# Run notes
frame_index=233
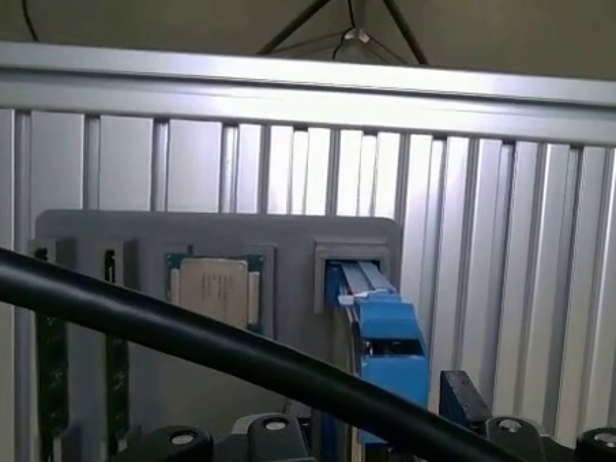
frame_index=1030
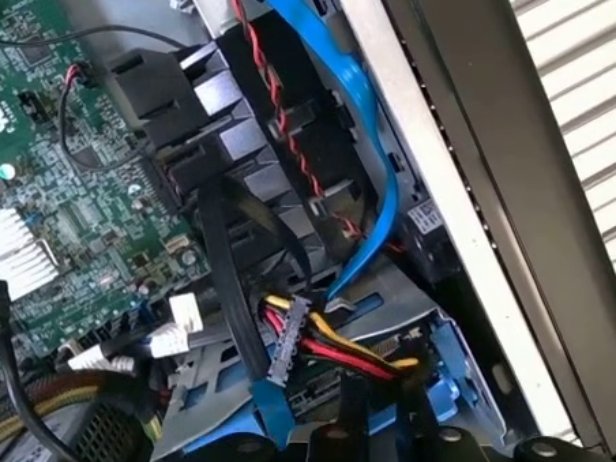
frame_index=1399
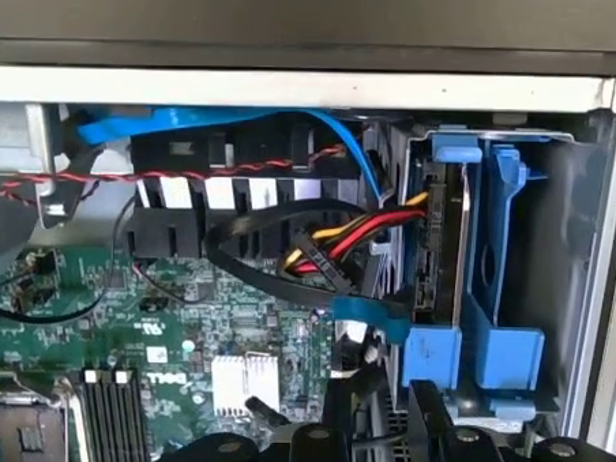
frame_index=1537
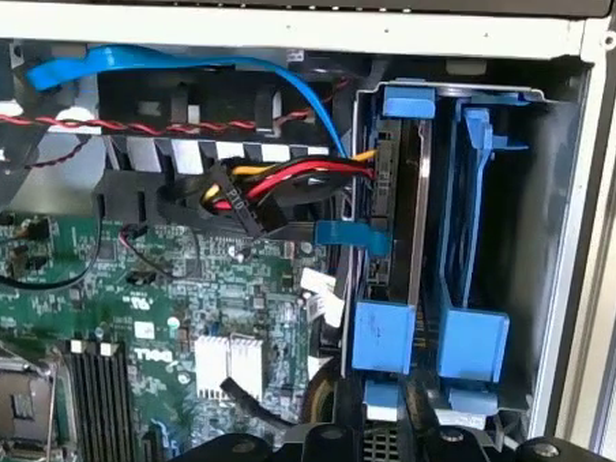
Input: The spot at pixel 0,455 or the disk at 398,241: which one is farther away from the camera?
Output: spot at pixel 0,455
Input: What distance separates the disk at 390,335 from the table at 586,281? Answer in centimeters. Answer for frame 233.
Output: 21.6
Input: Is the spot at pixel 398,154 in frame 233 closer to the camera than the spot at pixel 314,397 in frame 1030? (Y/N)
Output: N
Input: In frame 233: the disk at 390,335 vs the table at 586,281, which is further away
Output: table
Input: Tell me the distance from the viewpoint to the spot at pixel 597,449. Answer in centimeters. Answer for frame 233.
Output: 9.5
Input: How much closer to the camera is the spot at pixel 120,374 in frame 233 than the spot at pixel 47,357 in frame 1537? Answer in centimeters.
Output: 7.9
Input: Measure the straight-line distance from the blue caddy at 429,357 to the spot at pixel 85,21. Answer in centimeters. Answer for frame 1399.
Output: 16.9
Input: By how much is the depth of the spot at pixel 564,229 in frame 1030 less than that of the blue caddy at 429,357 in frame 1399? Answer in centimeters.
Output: 4.5
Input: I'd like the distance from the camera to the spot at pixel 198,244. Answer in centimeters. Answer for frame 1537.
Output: 34.6
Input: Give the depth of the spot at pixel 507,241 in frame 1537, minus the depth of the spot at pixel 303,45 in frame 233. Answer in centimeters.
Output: -83.4
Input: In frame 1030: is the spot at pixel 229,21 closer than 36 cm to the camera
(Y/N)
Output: Y
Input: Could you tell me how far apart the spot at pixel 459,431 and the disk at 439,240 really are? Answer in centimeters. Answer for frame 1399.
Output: 10.0
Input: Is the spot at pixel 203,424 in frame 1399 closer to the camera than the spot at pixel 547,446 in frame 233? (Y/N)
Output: N
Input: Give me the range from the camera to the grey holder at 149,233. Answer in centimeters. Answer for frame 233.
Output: 30.7
